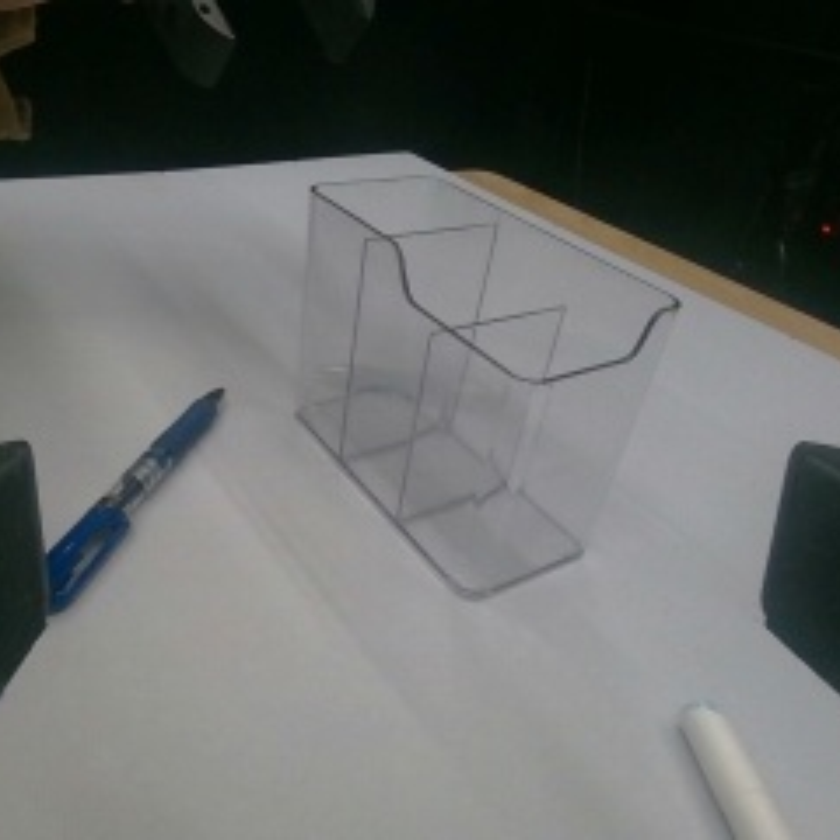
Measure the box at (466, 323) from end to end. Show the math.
Actual span: about 11.9 cm
Edge pixels: (393, 514), (510, 211)
Apparent span = sqrt((510 - 393)^2 + (514 - 211)^2) = 325 px
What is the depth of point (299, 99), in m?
1.127
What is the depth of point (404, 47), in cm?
119.4
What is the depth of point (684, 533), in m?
0.294
